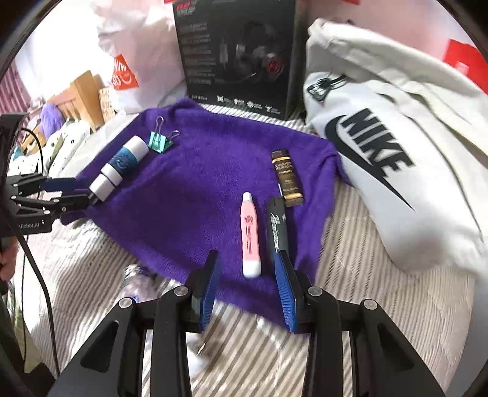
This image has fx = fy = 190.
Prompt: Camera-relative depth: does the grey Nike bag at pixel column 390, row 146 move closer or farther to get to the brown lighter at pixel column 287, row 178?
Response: farther

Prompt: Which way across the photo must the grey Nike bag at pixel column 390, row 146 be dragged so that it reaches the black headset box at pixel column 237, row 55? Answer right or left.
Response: left

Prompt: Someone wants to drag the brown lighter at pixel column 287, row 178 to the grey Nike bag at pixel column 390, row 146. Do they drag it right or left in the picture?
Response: right

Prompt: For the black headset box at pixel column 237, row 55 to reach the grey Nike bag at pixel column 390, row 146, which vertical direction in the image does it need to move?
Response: down

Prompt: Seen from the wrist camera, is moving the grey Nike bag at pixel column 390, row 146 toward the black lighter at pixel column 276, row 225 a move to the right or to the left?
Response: left

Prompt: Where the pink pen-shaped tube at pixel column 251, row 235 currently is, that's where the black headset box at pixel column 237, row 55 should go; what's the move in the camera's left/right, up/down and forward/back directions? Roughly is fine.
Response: right: 2 cm, down: 27 cm, back: 5 cm

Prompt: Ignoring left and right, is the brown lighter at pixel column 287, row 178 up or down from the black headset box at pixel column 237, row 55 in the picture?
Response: down

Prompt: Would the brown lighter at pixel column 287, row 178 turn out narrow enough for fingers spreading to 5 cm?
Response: yep

